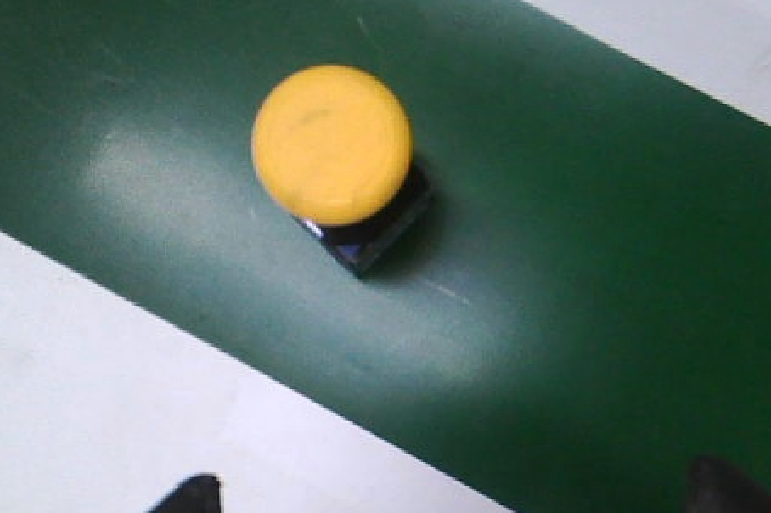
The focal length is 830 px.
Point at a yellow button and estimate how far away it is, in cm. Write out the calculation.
Pixel: (332, 140)
Endpoints: (275, 87), (388, 200)
Apparent size = √((388 - 275)² + (200 - 87)²) = 160 px
True size ≈ 3.7 cm
Depth = focal length × true size / apparent size = 830 × 3.7 / 160 = 19.2 cm
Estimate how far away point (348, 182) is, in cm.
19.1
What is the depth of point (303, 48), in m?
0.277
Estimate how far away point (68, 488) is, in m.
0.332
